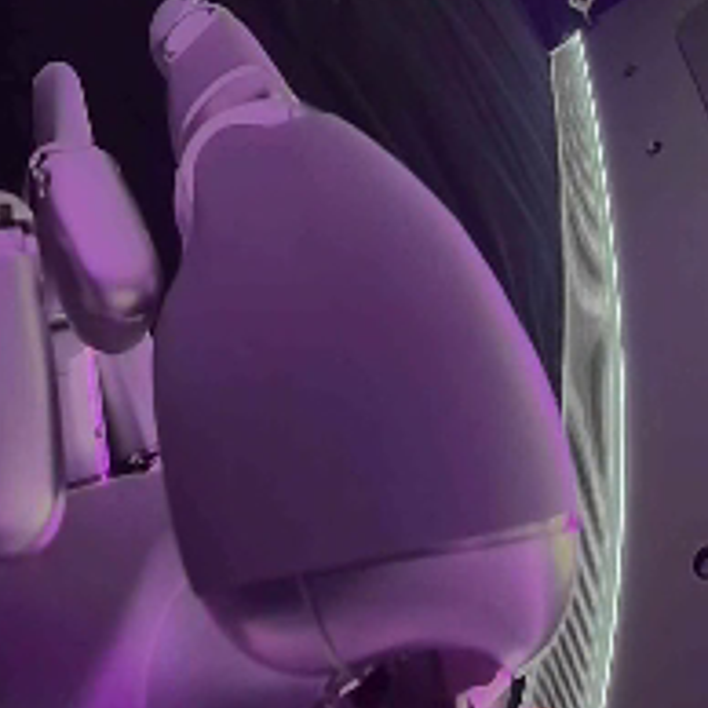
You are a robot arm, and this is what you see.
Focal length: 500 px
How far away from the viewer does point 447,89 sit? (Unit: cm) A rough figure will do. about 163 cm
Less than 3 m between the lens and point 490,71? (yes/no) yes
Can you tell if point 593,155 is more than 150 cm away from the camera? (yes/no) yes
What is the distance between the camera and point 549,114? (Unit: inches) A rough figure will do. about 96 in
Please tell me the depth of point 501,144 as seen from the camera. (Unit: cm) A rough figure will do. about 188 cm
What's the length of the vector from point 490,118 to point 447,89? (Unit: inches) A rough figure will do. about 12 in
